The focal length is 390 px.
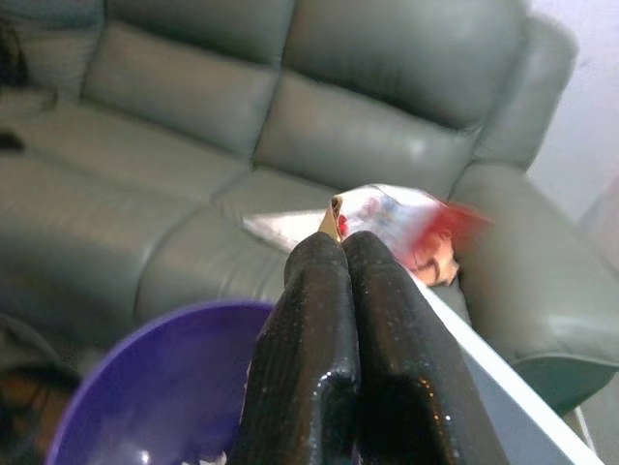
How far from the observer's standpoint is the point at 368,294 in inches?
2.66

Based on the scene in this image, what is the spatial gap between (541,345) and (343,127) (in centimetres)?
59.9

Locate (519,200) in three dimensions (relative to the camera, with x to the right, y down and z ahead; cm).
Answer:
(44.2, -5.5, 81.7)

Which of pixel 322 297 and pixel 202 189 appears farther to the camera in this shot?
pixel 202 189

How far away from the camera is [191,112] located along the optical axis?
965mm

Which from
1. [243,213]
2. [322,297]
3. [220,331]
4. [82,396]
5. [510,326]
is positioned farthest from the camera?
[243,213]

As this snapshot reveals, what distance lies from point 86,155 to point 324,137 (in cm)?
52.8

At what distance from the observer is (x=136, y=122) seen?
0.98m

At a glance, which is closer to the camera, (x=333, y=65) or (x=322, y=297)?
(x=322, y=297)

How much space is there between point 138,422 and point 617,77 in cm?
132.2

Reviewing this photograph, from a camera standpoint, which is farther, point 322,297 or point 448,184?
point 448,184

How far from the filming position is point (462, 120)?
91.8 cm

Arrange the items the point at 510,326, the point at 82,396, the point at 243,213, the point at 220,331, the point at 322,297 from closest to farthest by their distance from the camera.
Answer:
the point at 322,297 < the point at 82,396 < the point at 220,331 < the point at 510,326 < the point at 243,213

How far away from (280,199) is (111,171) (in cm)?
36.4

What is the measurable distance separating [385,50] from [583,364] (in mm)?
707

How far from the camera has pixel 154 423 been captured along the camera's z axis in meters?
0.42

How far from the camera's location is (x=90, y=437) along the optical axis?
319mm

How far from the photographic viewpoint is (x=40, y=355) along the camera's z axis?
881 millimetres

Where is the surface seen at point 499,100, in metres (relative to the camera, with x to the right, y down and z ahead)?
(0.447, -0.295, 0.915)

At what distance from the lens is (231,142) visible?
978 mm

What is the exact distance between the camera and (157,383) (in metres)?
0.40

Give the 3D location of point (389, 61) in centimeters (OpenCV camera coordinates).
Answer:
(18.2, -37.2, 88.6)

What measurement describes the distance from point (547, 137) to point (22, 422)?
1501 millimetres
